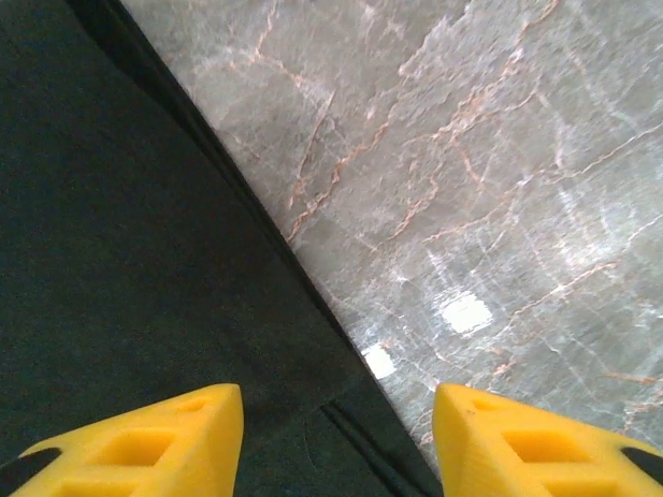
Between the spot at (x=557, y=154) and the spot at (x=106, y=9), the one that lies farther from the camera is the spot at (x=557, y=154).
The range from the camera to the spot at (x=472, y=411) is 3.0 inches.
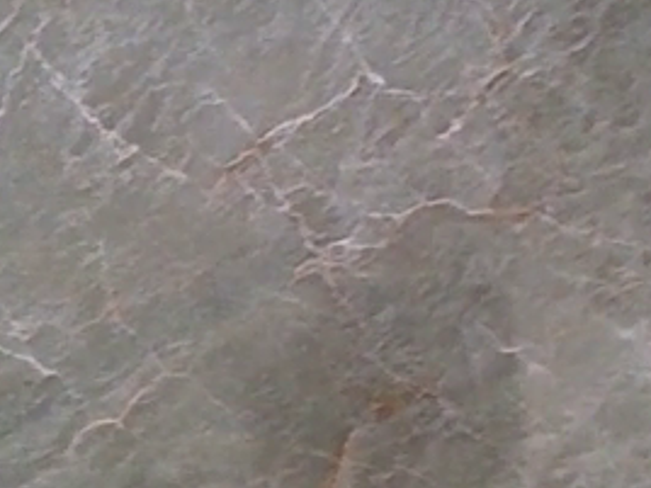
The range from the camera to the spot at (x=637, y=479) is 3.7 inches.
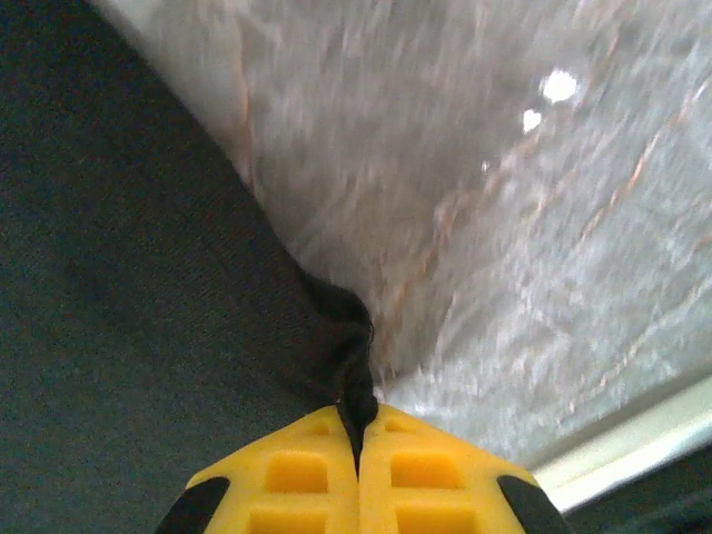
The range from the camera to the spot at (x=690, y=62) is 2.6 inches.
